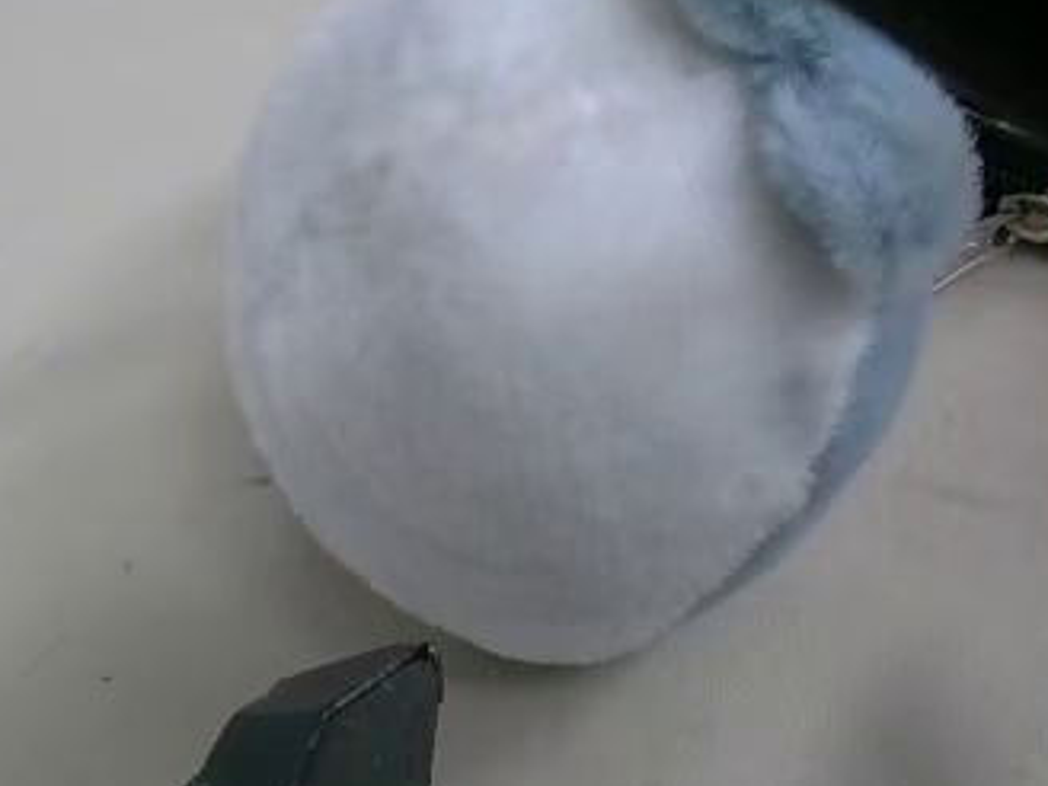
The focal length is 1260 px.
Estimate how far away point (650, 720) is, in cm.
14.3
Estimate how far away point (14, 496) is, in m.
0.157
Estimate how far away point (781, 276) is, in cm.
10.2
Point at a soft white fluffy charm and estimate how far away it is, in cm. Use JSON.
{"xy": [602, 218], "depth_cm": 10.0}
